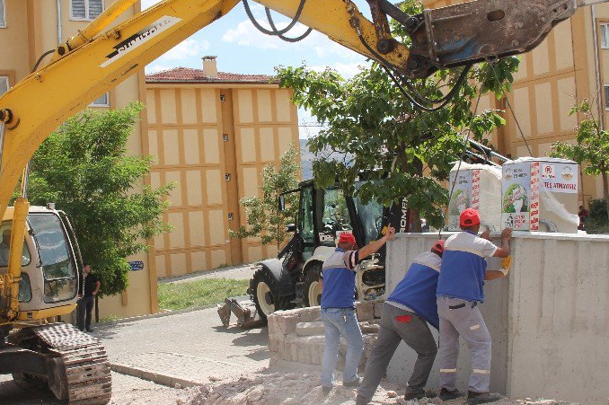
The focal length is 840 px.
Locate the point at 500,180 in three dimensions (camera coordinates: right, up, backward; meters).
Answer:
(3.04, 0.35, -13.19)

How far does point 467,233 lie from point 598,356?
1.82m

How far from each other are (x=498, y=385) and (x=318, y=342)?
243 centimetres

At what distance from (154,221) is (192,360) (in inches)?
361

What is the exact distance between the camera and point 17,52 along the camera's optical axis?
85.8 feet

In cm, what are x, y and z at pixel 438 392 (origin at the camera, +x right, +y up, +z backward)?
(127, -181, -804)

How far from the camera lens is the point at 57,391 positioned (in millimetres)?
10028

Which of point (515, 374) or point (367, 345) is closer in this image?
point (515, 374)

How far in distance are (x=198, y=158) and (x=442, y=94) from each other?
34846 millimetres

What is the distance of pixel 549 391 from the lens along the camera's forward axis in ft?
26.7

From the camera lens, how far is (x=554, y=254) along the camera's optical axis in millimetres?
8142

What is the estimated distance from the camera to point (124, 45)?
919cm

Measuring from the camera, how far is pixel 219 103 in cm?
4500

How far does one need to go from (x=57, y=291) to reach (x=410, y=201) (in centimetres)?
474

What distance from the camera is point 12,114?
31.5 ft

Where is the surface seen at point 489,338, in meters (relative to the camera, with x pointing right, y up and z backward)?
(1.70, -1.24, -7.77)

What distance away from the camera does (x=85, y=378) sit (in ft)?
32.8

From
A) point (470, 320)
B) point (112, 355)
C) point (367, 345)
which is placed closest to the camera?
point (470, 320)

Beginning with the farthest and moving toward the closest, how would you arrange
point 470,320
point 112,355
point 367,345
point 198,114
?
point 198,114, point 112,355, point 367,345, point 470,320

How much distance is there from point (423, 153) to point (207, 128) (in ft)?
112

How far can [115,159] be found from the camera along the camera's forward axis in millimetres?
20448

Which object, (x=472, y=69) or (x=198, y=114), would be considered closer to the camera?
(x=472, y=69)
